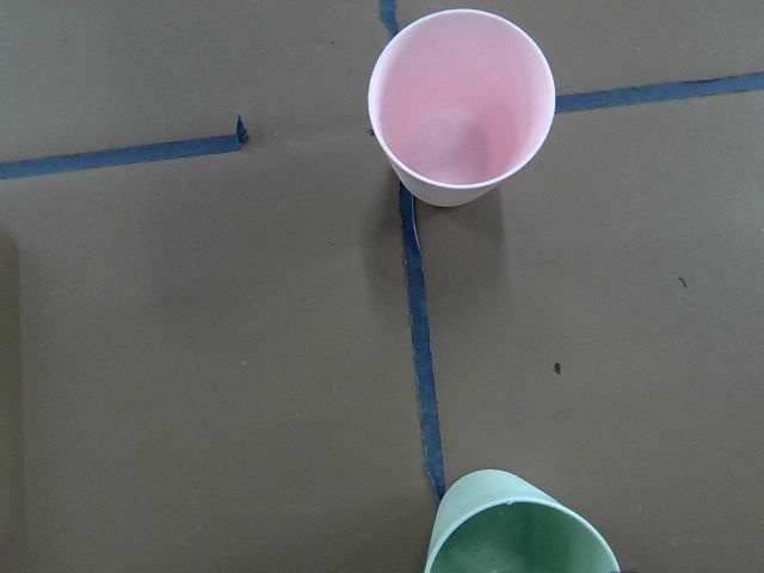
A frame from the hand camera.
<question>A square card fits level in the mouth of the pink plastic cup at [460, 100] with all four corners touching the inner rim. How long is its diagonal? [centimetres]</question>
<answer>7.1 centimetres</answer>
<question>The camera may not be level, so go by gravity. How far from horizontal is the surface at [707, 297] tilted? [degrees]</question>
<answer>0 degrees</answer>
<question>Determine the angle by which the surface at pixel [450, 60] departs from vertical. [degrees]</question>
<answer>7 degrees</answer>
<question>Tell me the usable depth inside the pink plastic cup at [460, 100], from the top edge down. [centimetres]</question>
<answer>8.0 centimetres</answer>
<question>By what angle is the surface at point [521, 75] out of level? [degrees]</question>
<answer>82 degrees</answer>
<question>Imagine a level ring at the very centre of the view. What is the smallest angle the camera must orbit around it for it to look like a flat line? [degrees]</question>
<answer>85 degrees</answer>
